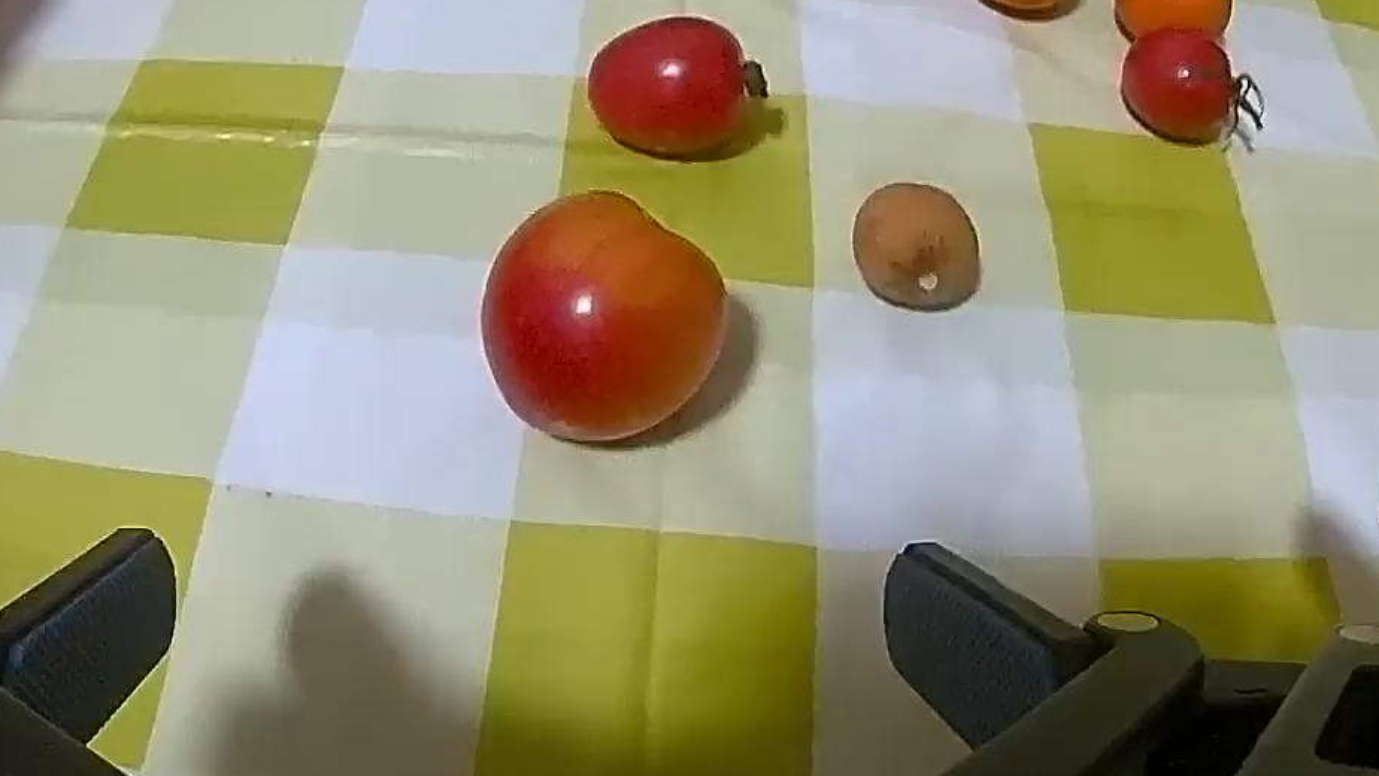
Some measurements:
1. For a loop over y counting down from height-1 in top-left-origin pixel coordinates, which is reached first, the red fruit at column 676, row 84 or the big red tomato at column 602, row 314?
the big red tomato
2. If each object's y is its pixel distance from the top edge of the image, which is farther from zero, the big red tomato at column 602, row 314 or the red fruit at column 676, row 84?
the big red tomato
